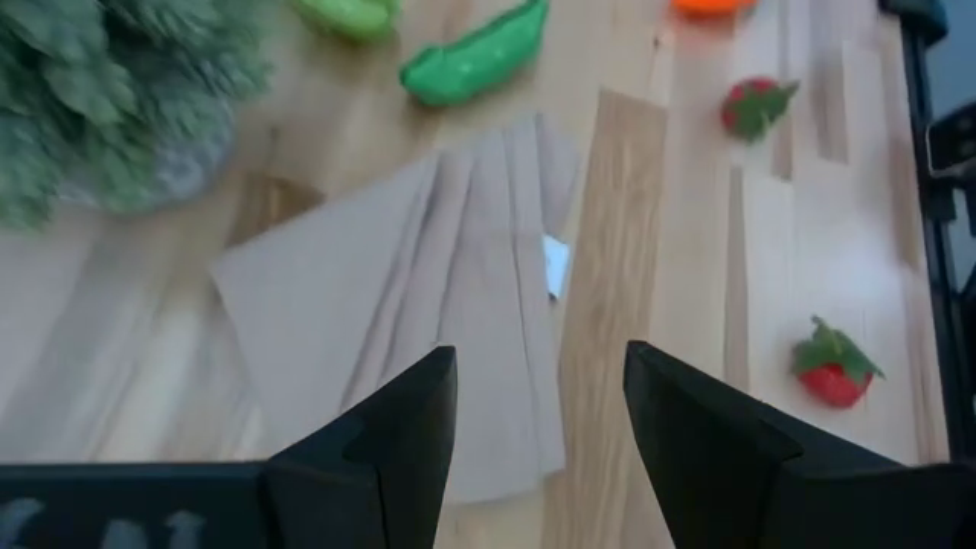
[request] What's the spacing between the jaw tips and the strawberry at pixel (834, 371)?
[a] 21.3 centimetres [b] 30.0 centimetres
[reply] [a] 21.3 centimetres
